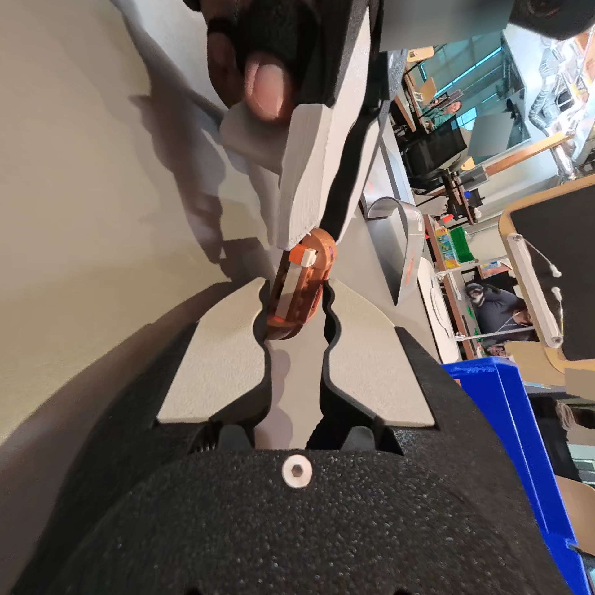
The surface at x=572, y=116 sits 454.5 centimetres from the camera.
Between the surface at x=235, y=275 and the surface at x=587, y=108, the one that comes first in depth is the surface at x=235, y=275.
The 3D distance between the surface at x=235, y=275 and the surface at x=572, y=116 comes to 745.0 centimetres.
The depth of the surface at x=352, y=35 is 8.7 centimetres.
The surface at x=249, y=417 and the surface at x=181, y=229 sit about 10.8 centimetres from each other.
For the surface at x=181, y=229 versus the surface at x=249, y=417, the deeper object is the surface at x=181, y=229.
In camera coordinates, the surface at x=116, y=221 has a depth of 11.3 centimetres.
